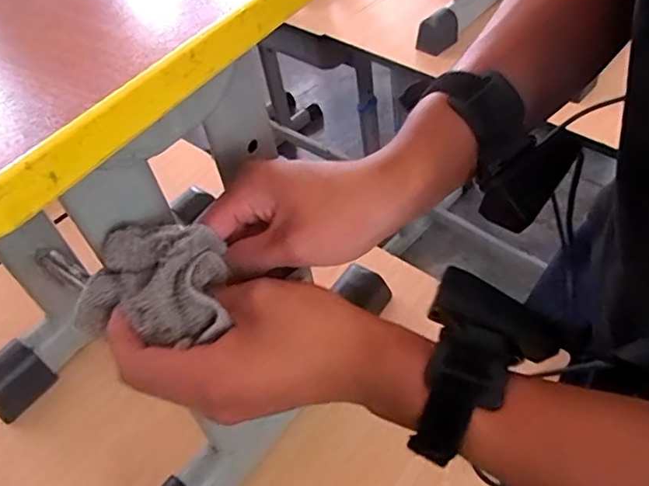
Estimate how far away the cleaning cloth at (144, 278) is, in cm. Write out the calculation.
Endpoints: (75, 319), (231, 319)
Actual size: about 8.0 cm
Size in pixels = 231 - 75 = 156 px
Focal length: about 560 px
Depth = focal length * actual size / size in pixels = 560 * 8.0 / 156 = 28.7 cm
